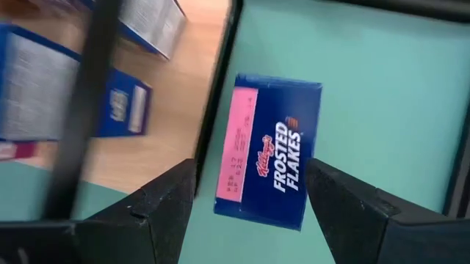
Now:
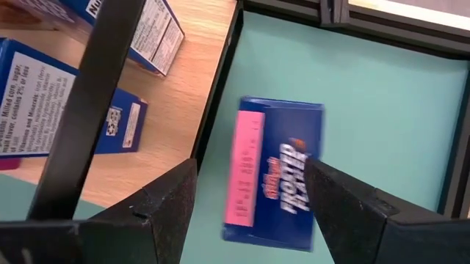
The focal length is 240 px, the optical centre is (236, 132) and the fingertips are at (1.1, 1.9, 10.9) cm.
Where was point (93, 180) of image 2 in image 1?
[106, 165]
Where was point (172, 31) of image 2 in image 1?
[172, 12]
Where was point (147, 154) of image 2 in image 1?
[156, 138]
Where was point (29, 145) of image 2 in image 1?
[41, 130]
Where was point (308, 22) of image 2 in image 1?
out of view
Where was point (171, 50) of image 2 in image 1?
[173, 32]
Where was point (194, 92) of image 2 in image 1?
[198, 74]
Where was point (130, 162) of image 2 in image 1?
[140, 146]
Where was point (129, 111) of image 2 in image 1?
[133, 95]
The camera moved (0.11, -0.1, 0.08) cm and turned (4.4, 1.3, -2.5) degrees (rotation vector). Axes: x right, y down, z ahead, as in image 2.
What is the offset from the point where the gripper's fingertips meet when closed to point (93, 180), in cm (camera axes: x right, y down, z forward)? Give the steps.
Same point in image 1: (106, 165)
Lens distortion: small
Corrected for the turn = (106, 165) rotated by (-4.4, -1.3, 2.5) degrees = (95, 179)
Disparity in x = 95 - 93 = 2 px, too small to triangulate
Depth by eye ≈ 20.8 cm
Right of the camera = (x - centre x) × depth / focal length = (93 - 236) × 20.8 / 240 = -12.4 cm
Down from the camera = (y - centre y) × depth / focal length = (180 - 132) × 20.8 / 240 = 4.2 cm
Offset = (right, down, depth) - fingertips = (-12.4, 4.2, 20.8) - (1.1, 1.9, 10.9) = (-13.5, 2.3, 9.9) cm
Between the fingers? no
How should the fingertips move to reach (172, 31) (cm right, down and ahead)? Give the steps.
Same point in image 1: (172, 12)
Lens distortion: small
Corrected for the turn = (172, 12) rotated by (-4.4, -1.3, 2.5) degrees = (173, 31)
Disparity in x = 173 - 172 = 1 px, too small to triangulate
Depth by eye ≈ 18.2 cm
Right of the camera = (x - centre x) × depth / focal length = (172 - 236) × 18.2 / 240 = -4.9 cm
Down from the camera = (y - centre y) × depth / focal length = (31 - 132) × 18.2 / 240 = -7.7 cm
Offset = (right, down, depth) - fingertips = (-4.9, -7.7, 18.2) - (1.1, 1.9, 10.9) = (-6.0, -9.6, 7.3) cm
Between the fingers? no
